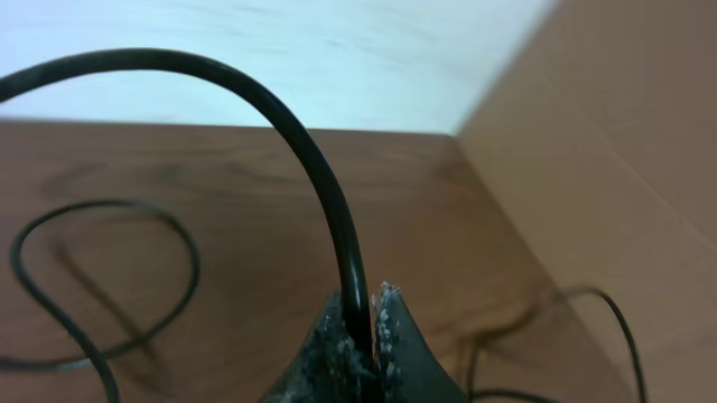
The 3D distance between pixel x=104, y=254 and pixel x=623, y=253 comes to 0.553 meters.
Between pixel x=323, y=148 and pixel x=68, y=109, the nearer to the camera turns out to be pixel x=68, y=109.
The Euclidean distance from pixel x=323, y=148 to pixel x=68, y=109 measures 0.287 meters.
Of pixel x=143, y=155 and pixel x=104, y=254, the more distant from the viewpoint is pixel x=143, y=155.
